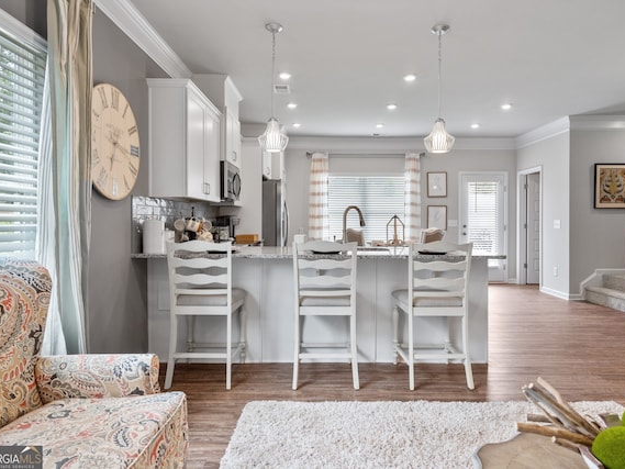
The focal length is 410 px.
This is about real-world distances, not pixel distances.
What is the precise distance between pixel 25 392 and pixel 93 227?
53.4 inches

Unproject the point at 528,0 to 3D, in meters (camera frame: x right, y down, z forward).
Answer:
(1.48, -1.60, 2.78)

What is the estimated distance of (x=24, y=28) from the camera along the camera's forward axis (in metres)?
2.05

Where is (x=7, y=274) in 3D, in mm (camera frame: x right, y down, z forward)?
(-1119, 145, 1542)

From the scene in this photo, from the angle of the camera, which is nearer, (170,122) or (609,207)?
(170,122)

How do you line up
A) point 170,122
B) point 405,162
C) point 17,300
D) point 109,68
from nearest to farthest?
point 17,300, point 109,68, point 170,122, point 405,162

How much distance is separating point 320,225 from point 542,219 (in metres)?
3.79

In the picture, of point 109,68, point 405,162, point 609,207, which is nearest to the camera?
point 109,68

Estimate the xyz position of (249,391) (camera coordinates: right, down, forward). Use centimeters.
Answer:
(-42, 105, 277)

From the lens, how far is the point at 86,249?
2328 mm

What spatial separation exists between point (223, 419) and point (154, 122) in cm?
238

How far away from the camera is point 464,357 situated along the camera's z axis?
2768mm

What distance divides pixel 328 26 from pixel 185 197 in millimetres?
1814

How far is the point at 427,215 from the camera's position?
771 centimetres

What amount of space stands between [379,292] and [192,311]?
56.5 inches

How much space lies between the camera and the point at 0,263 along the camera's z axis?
1604 millimetres

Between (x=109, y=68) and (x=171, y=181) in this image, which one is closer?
(x=109, y=68)

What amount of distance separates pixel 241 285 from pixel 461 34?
2.72m

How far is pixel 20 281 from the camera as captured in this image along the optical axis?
5.13ft

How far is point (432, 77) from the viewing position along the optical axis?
4364 mm

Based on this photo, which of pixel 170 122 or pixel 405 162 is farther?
pixel 405 162

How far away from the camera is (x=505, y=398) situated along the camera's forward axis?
2620mm

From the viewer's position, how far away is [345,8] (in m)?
2.93
